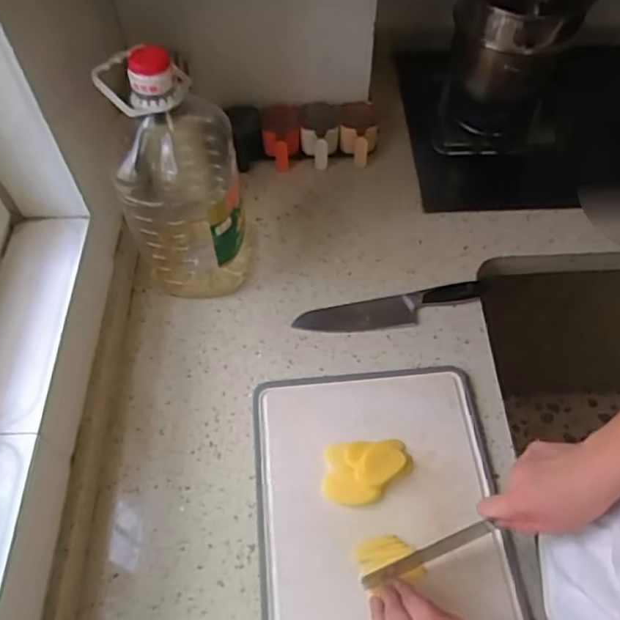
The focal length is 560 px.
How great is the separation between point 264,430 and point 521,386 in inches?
41.59

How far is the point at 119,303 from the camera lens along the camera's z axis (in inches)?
31.99

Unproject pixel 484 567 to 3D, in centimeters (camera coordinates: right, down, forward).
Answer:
(19.6, 29.1, 63.2)

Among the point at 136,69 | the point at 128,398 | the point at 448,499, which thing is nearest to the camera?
the point at 136,69

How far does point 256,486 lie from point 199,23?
62.1cm

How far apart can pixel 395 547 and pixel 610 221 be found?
0.62 meters

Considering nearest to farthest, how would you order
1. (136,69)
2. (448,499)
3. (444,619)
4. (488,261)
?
(444,619) → (136,69) → (448,499) → (488,261)

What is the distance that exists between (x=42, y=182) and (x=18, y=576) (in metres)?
0.44

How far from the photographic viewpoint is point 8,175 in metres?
0.69

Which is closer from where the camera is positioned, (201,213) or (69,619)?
(69,619)

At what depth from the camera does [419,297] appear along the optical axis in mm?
822

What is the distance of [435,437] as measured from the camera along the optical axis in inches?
28.18

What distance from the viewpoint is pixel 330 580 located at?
0.63 m

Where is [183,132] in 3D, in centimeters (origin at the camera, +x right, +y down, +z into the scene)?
(-17.0, -24.0, 76.7)

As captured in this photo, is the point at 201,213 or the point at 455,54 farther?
the point at 455,54

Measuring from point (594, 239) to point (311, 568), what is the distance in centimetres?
65.2

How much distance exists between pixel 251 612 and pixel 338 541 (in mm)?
122

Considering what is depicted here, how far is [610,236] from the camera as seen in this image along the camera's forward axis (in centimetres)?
88.7

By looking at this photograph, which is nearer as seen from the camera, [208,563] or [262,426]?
[208,563]

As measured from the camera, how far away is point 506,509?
0.56 metres

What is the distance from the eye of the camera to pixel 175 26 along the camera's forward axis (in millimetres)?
789

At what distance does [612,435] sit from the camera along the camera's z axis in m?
0.52

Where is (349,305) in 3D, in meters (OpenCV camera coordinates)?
(0.060, -0.006, 0.840)
